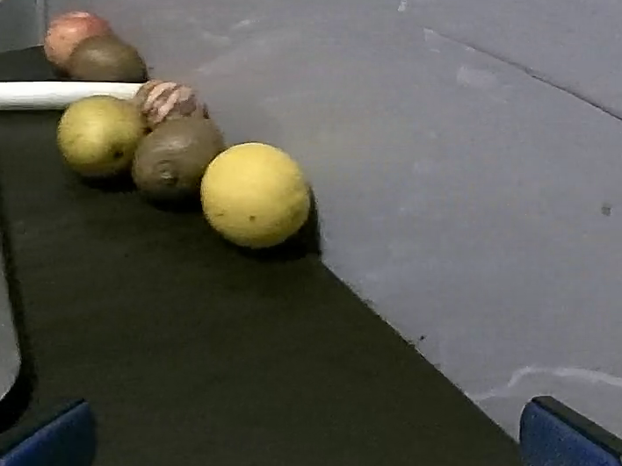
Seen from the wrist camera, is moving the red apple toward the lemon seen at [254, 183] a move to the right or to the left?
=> Right.
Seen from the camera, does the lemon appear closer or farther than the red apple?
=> Closer.
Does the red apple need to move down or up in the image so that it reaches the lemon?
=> Down.
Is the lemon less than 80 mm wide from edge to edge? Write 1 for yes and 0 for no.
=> 1
